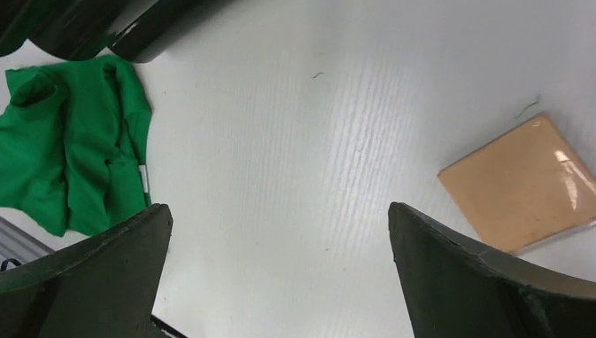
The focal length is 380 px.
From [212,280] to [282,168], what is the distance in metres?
0.153

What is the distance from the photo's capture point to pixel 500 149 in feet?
0.739

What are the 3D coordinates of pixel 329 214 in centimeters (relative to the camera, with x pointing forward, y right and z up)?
(30.1, 2.5, -3.5)

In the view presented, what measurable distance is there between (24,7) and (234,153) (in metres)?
0.180

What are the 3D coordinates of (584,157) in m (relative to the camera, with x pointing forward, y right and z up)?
(0.214, 0.156, 0.006)

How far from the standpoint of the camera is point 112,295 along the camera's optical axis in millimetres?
96

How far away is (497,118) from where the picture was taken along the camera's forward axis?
0.231 metres

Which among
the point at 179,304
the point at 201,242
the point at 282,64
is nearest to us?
the point at 282,64

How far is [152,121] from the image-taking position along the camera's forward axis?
15.04 inches

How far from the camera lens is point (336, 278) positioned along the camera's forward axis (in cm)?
30.9

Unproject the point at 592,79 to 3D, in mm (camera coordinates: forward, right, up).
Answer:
(206, 154, 47)

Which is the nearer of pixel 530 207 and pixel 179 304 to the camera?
pixel 530 207

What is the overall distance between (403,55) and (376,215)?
0.112 metres

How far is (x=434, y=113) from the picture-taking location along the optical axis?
248 mm

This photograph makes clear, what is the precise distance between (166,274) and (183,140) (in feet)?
0.524

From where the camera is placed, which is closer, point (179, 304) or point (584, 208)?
point (584, 208)

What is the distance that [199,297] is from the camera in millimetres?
400

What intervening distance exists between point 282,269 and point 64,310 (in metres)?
0.269

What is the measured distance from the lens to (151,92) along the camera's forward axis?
0.375m

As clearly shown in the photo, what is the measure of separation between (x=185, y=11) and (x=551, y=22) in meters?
0.227

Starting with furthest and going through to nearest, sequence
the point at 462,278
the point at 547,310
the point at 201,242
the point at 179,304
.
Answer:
1. the point at 179,304
2. the point at 201,242
3. the point at 462,278
4. the point at 547,310

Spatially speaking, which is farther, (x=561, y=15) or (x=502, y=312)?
(x=561, y=15)

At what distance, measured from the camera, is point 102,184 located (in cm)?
42.5
